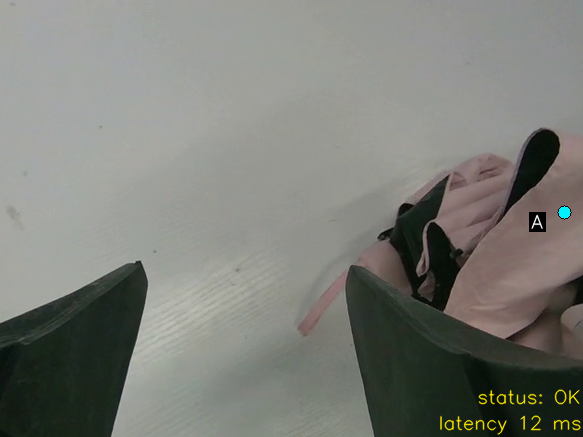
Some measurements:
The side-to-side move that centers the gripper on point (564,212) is 14 cm to the right.
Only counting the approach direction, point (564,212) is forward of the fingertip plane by 4 cm.
